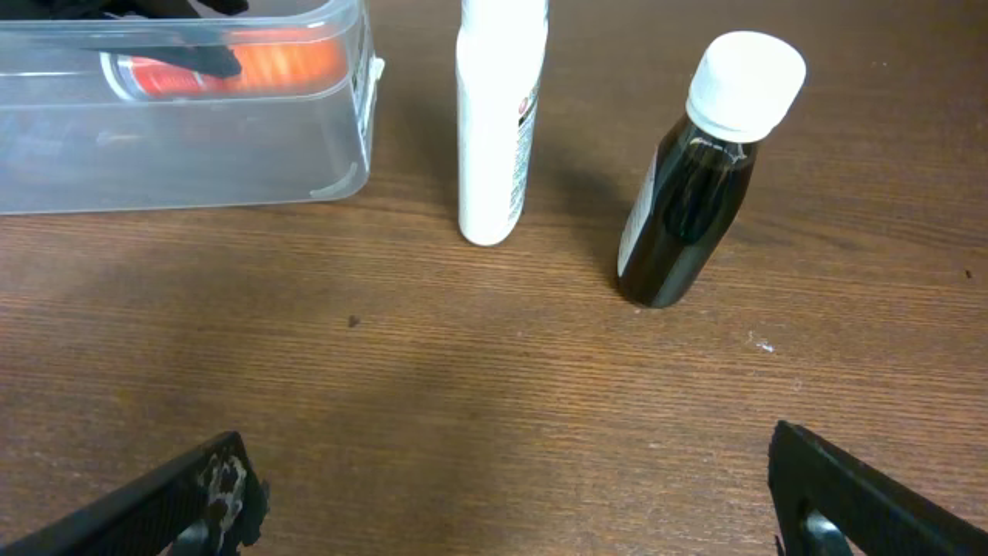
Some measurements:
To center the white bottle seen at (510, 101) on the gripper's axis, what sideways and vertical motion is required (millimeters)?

Right: 7 millimeters; up: 54 millimeters

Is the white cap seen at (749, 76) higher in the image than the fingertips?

Yes

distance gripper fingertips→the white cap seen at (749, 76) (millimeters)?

134 millimeters

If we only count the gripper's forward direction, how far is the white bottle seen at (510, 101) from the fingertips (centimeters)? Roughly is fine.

12 centimeters

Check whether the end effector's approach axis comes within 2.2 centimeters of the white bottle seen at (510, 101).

No

